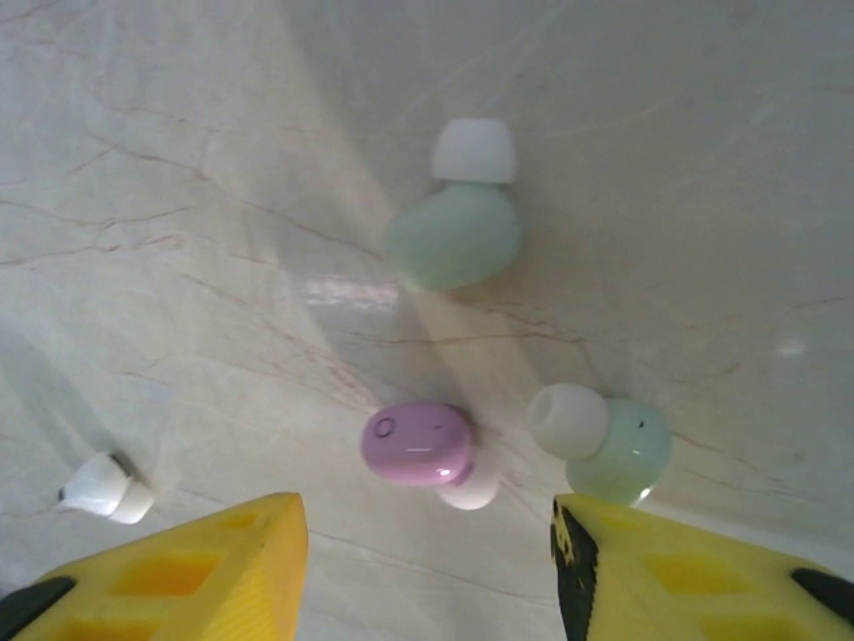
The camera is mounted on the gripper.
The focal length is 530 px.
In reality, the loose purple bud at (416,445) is 16 mm wide.
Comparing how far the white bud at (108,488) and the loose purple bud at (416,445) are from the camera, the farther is the white bud.
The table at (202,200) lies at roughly 103 mm from the camera.
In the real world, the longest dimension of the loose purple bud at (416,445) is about 28 mm.
